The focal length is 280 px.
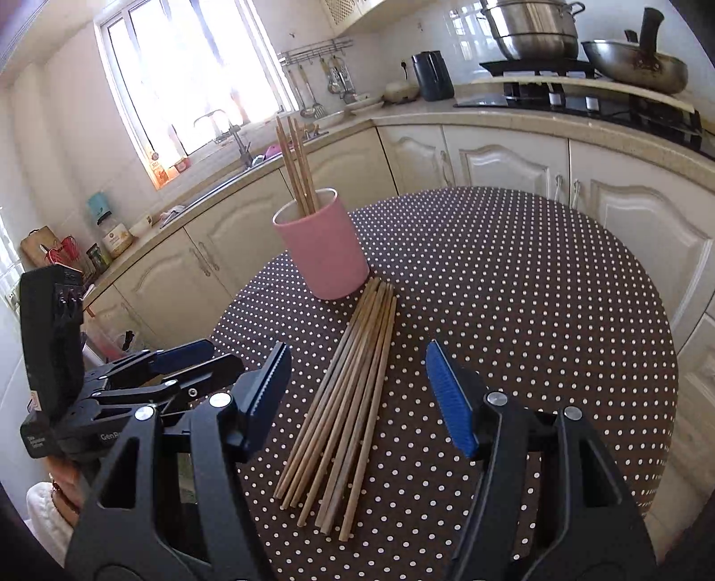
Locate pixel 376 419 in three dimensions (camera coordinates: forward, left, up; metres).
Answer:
(0.208, -0.015, -0.122)

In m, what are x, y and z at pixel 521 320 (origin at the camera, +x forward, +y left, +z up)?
(0.233, -0.161, -0.045)

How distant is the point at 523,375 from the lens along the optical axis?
0.192 meters

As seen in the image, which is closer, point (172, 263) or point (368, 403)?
point (368, 403)

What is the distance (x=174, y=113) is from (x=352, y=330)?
1713mm

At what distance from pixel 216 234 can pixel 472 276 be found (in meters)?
0.957

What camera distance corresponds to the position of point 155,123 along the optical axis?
3.619 feet

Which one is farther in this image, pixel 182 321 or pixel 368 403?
pixel 182 321

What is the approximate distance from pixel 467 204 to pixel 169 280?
3.574 feet

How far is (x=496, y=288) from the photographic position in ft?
0.889

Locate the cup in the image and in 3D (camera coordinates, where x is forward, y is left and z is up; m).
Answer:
[321,250], at (0.294, 0.039, 0.025)

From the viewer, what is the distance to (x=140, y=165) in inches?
42.75

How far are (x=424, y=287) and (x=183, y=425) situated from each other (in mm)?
282

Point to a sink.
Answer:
[215,189]

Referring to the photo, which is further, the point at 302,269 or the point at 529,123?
the point at 529,123

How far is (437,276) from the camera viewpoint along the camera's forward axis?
31.7cm

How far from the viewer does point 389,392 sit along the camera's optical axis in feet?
0.740

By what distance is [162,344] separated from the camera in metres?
1.009

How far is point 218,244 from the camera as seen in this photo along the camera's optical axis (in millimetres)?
974
